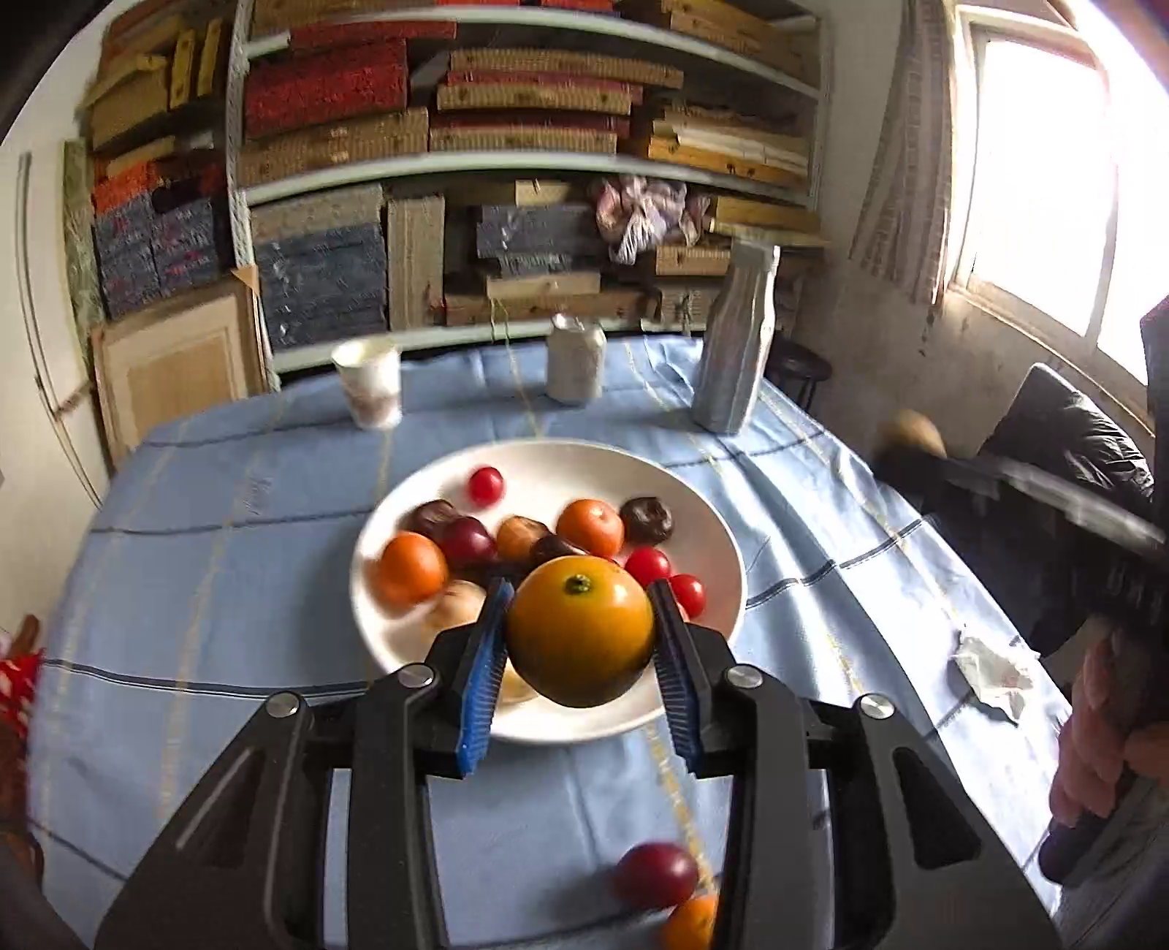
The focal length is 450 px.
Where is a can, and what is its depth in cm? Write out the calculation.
Location: (577, 358)
Opposite edges: (570, 405), (578, 319)
Span in the image = √((578 − 570)² + (405 − 319)²) = 86 px
Real span ≈ 9.7 cm
Distance = focal length × real span ÷ span in the image = 450 × 9.7 ÷ 86 = 50.8 cm
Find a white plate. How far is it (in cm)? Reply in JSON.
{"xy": [701, 527], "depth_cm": 32.4}
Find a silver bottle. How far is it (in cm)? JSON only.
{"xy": [734, 340], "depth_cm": 42.2}
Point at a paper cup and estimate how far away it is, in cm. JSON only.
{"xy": [368, 384], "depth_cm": 41.2}
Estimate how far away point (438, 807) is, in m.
0.181
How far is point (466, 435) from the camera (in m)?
0.449
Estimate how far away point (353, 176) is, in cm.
87.0
